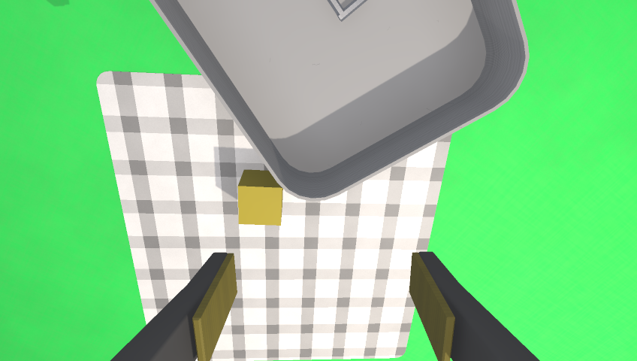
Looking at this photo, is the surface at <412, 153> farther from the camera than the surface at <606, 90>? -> No
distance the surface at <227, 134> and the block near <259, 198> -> They're about 5.4 centimetres apart.
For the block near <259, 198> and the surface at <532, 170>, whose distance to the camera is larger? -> I'd go with the surface at <532, 170>.
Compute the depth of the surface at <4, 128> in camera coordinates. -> 23.5 centimetres or so.
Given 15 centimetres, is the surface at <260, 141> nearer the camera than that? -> No
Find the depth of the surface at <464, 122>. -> I'd say 20.5 centimetres.
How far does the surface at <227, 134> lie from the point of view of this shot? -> It's 24.6 centimetres away.
